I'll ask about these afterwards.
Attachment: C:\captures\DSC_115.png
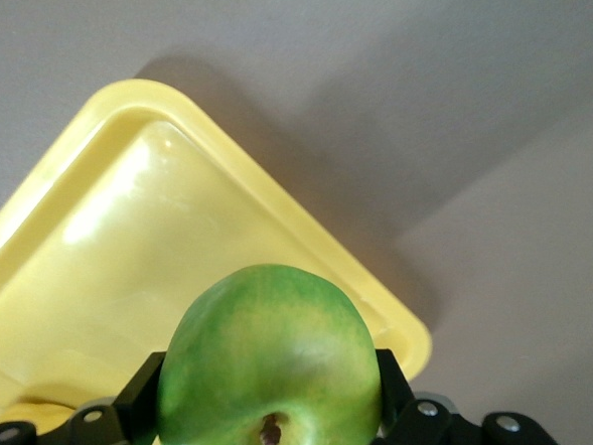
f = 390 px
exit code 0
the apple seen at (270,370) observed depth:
113mm.
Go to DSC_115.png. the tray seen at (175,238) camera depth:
251mm.
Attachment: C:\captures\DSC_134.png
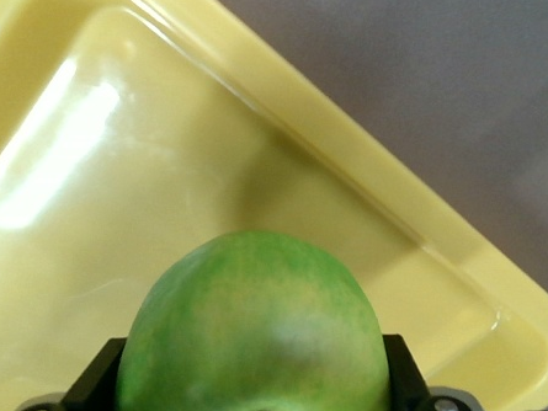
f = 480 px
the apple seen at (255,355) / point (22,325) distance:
155mm.
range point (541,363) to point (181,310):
159mm.
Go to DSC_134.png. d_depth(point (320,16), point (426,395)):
39mm.
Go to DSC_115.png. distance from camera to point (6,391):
308mm.
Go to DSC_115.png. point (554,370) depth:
313mm.
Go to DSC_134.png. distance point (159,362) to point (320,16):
116mm.
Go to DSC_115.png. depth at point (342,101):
217mm.
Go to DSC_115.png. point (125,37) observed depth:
200mm.
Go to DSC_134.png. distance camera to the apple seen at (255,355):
115mm.
